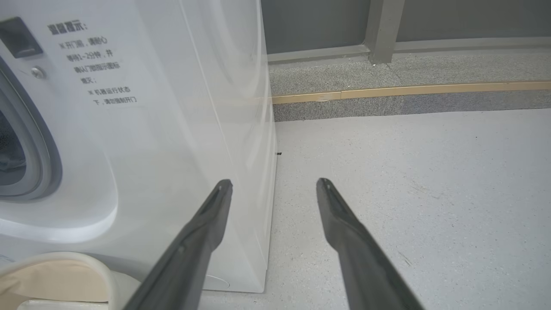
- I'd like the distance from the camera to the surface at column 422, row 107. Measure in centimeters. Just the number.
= 81.3
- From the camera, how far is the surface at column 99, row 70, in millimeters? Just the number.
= 118
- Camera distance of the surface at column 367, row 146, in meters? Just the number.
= 0.723
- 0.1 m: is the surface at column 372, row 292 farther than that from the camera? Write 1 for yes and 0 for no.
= 0
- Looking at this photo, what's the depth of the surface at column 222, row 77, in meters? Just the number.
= 0.205
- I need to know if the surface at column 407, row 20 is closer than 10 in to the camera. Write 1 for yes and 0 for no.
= 0
